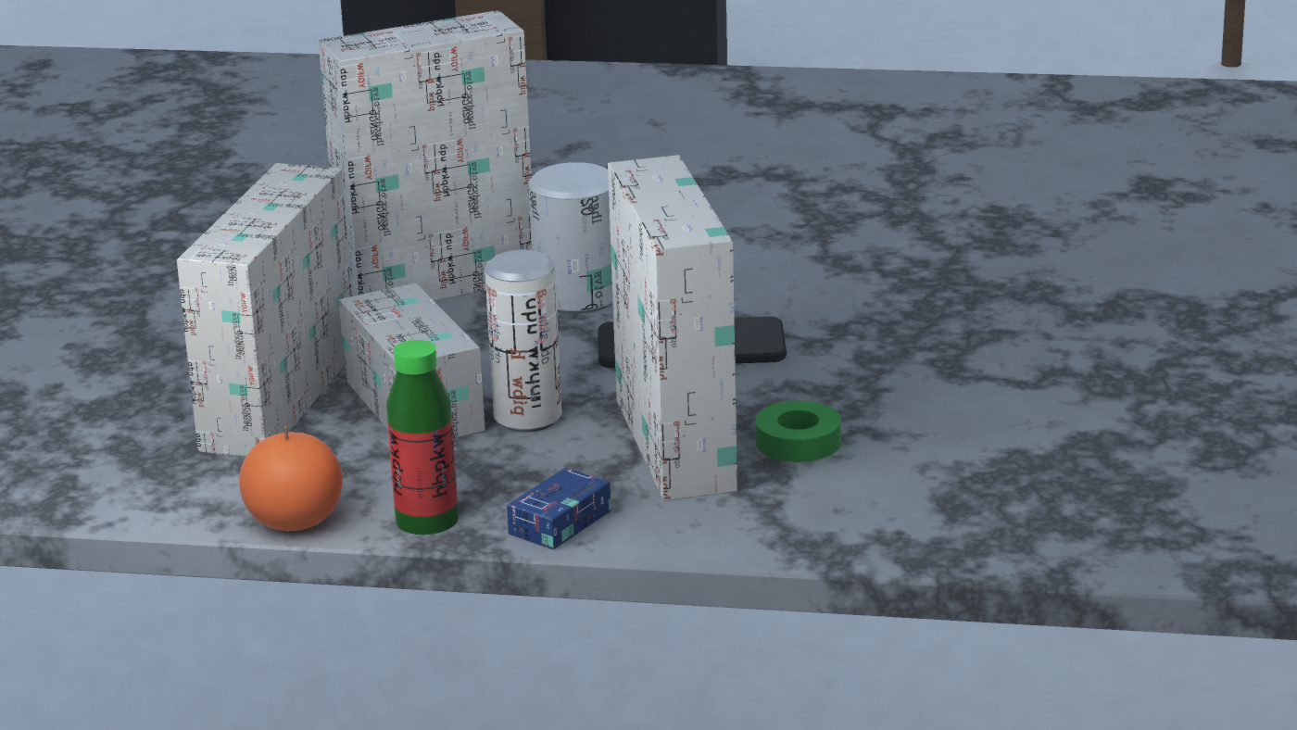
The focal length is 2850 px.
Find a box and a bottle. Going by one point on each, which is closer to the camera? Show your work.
Box: at (430, 150), depth ≈ 236.4 cm
Bottle: at (421, 442), depth ≈ 202.6 cm
Comparison: 202.6 < 236.4
Closer: bottle
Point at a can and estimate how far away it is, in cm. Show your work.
Pixel: (573, 232)
Edges: (567, 163), (573, 313)
Size in pixels = √((573 − 567)² + (313 − 163)²) = 150 px
Actual size ≈ 12.6 cm
Distance = focal length × actual size / size in pixels = 2850 × 12.6 / 150 = 239.4 cm
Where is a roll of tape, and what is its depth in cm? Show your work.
Pixel: (798, 431)
Edges: (756, 431), (840, 431)
Size in pixels = 840 − 756 = 84 px
Actual size ≈ 6.3 cm
Distance = focal length × actual size / size in pixels = 2850 × 6.3 / 84 = 213.8 cm
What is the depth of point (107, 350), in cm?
235.4
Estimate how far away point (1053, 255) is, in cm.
247.1
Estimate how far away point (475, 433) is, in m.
2.200
